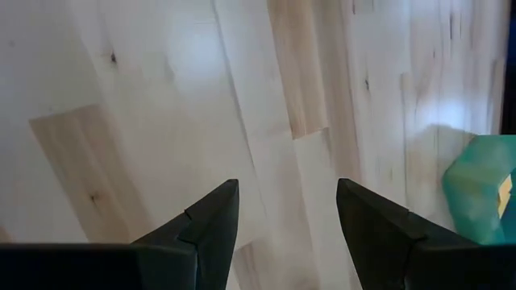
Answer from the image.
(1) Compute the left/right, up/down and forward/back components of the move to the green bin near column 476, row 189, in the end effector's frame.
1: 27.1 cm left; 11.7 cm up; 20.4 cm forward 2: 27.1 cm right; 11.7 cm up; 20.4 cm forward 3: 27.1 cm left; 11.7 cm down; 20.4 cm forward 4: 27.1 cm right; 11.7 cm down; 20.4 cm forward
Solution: 4
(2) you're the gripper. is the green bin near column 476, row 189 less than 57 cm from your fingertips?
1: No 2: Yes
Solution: 2
